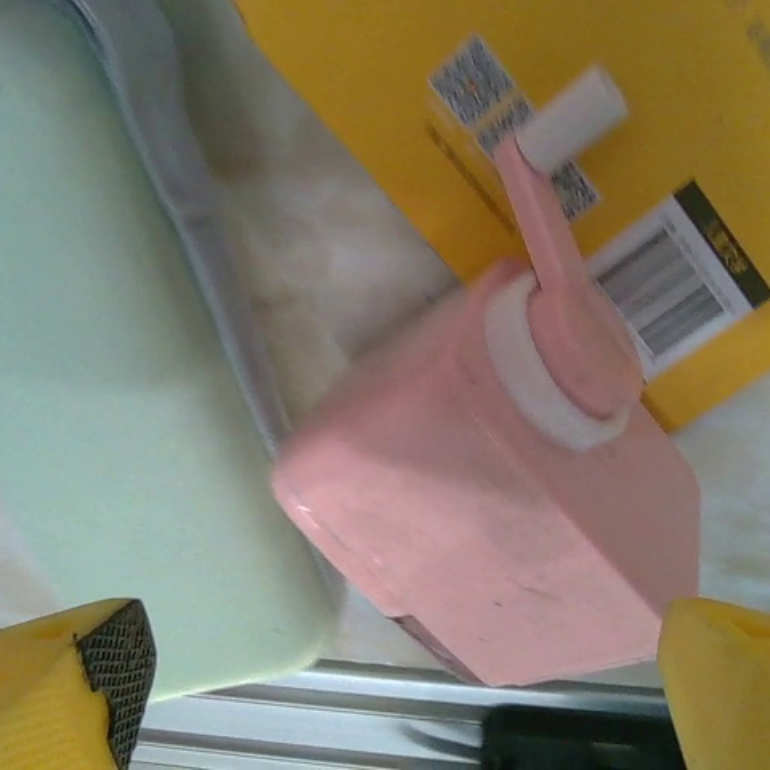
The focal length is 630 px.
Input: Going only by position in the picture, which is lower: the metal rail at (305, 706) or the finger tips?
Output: The metal rail at (305, 706) is lower in the picture.
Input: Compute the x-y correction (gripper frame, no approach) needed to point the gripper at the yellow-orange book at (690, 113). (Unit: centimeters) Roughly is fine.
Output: Shift 6 cm to the right and 7 cm up.
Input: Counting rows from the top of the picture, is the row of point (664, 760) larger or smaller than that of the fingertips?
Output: The row number is larger for point (664, 760).
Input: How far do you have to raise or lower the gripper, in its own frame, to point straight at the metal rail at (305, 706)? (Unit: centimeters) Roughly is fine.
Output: The up/down move of the end effector in its own frame that lines it up with the metal rail at (305, 706) is 13 cm down.
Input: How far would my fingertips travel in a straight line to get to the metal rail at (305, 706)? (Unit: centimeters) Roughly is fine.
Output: Something like 16 cm.
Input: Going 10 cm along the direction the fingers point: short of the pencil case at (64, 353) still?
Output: Nope.
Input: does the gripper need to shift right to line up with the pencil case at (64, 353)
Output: Nope.
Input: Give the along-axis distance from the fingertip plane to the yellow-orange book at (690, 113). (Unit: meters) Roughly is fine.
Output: The yellow-orange book at (690, 113) is 0.07 m ahead.
